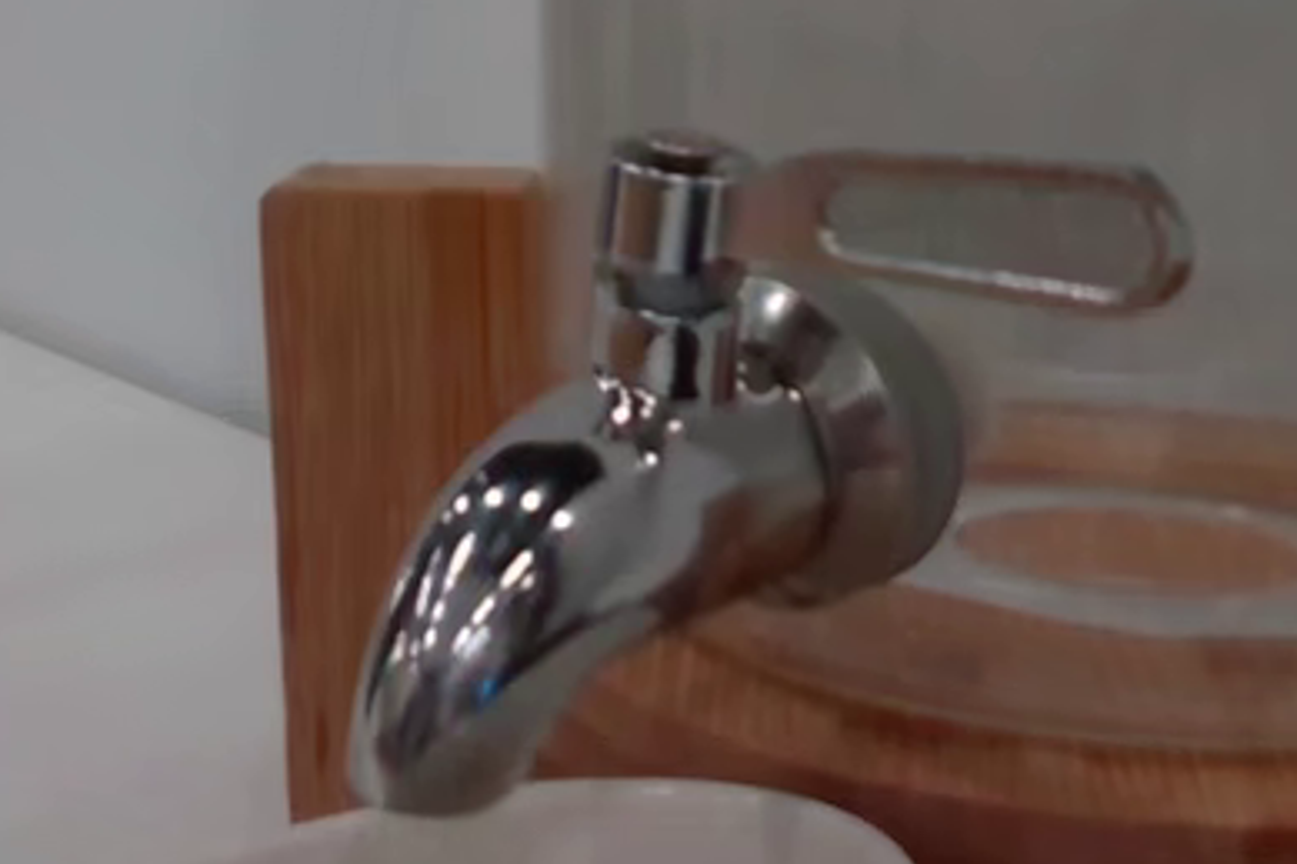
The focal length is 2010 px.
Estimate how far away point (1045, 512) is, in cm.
21.7
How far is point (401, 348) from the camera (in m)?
0.260
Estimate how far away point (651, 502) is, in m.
0.178
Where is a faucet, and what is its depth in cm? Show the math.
Pixel: (755, 442)
Endpoints: (354, 783), (954, 158)
Apparent size = √((954 − 354)² + (783 − 158)²) = 866 px
Physical size ≈ 7.4 cm
Depth = focal length × physical size ÷ apparent size = 2010 × 7.4 ÷ 866 = 17.2 cm
